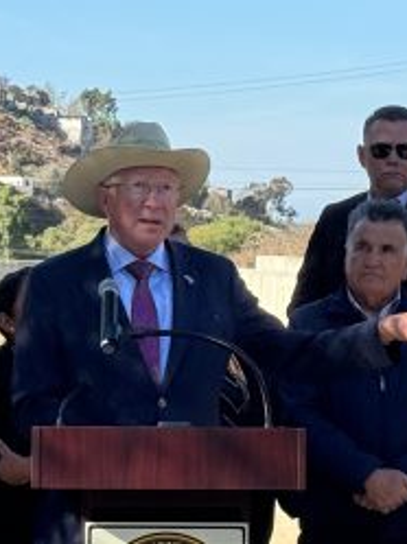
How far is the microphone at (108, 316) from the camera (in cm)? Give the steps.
Edge pixels: (109, 278), (110, 353)
Real span across the line of sight ≈ 14.9 cm
Apparent span = √((110 − 109)² + (353 − 278)²) = 75 px
Focal length ≈ 1560 px
Depth = focal length × real span / apparent span = 1560 × 14.9 / 75 = 309.9 cm
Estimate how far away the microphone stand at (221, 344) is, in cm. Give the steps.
Edge pixels: (134, 331), (273, 425)
Real span across the line of sight ≈ 34.0 cm
Apparent span = √((273 − 134)² + (425 − 331)²) = 168 px
Depth = focal length × real span / apparent span = 1560 × 34.0 / 168 = 315.7 cm
